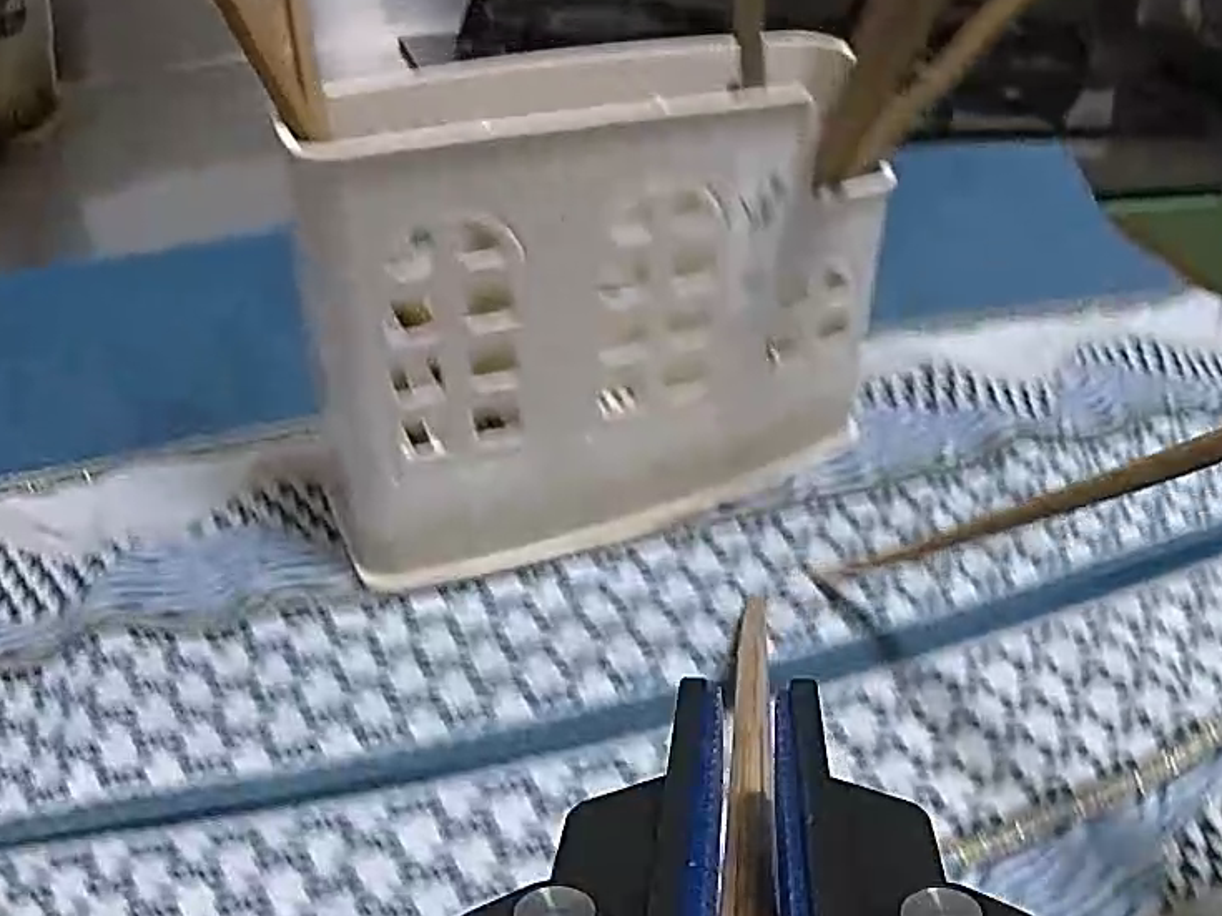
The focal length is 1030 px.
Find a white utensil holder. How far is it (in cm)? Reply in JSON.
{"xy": [587, 303], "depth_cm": 28.4}
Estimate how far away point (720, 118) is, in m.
0.27
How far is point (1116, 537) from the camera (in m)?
0.35
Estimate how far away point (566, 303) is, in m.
0.28
